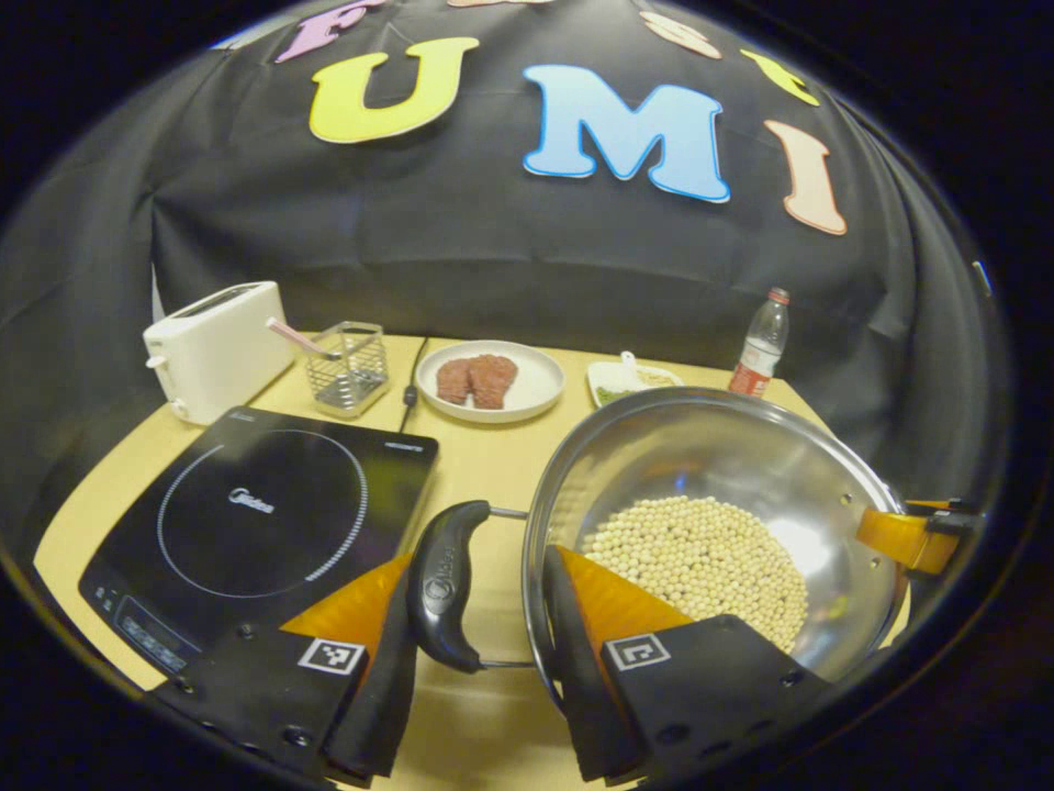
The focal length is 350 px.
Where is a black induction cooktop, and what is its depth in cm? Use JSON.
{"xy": [276, 512], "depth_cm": 25.2}
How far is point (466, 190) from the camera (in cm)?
50.8
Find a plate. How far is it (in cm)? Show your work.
Position in the image: (539, 382)
Endpoints: (415, 382), (564, 382)
Span in pixels = 564 − 415 = 149 px
True span ≈ 23.3 cm
Depth = focal length × true span / span in pixels = 350 × 23.3 / 149 = 54.7 cm
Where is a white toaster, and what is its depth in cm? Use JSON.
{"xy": [217, 355], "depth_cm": 41.0}
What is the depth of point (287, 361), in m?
0.587
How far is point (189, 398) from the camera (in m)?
0.389
